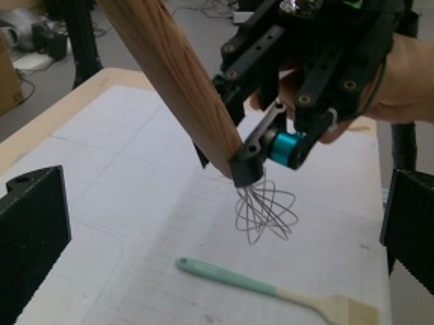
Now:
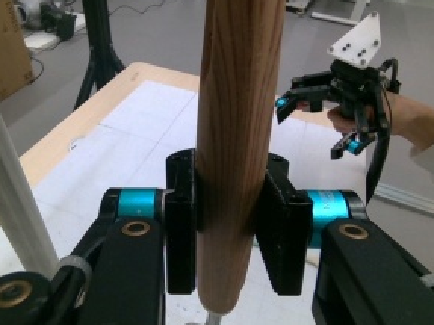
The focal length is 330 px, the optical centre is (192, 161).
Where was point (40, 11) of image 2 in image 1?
[31, 32]
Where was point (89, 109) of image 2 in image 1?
[45, 120]
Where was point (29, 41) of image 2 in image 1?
[21, 63]
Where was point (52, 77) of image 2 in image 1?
[42, 98]
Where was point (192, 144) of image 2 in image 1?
[161, 153]
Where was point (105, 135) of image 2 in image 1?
[56, 148]
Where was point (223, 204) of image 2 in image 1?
moved
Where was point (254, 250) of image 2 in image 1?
[232, 289]
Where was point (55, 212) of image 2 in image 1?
out of view
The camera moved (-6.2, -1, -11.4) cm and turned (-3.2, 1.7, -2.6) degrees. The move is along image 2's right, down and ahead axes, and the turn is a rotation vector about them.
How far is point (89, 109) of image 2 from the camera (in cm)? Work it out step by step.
In image 1: (45, 120)
Lens distortion: small
With the camera's turn undone = (45, 120) rotated by (3.2, -1.7, 2.6) degrees = (34, 93)
Parallax in x = 34 - 89 = -55 px
Pixels from centre = 34 - 192 = -158 px
Depth = (focal length * move right - pixels from centre * move ahead) / parallax = (330 * (-6.2) - (-158) * (-11.4)) / (-55) = (-2046 - 1801.2) / (-55) = -3847.2 / (-55) = 69.9 cm
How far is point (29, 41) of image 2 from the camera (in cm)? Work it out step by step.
In image 1: (21, 63)
Lens distortion: small
With the camera's turn undone = (21, 63) rotated by (3.2, -1.7, 2.6) degrees = (10, 33)
Parallax in x = 10 - 29 = -19 px
Pixels from centre = 10 - 192 = -182 px
Depth = (focal length * move right - pixels from centre * move ahead) / parallax = (330 * (-6.2) - (-182) * (-11.4)) / (-19) = (-2046 - 2074.8) / (-19) = -4120.8 / (-19) = 216.9 cm
